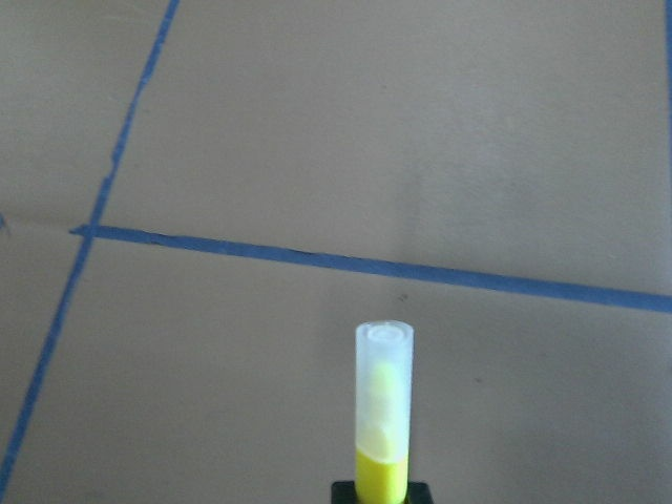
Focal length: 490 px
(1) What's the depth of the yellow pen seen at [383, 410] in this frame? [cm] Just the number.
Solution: 13.2
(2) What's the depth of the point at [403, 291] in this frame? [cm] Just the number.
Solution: 31.0
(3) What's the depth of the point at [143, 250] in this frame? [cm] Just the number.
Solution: 35.6
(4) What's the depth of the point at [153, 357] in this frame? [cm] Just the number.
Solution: 32.6
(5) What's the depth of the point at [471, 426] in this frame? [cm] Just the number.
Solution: 27.6
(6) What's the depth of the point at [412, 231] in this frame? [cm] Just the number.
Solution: 32.3
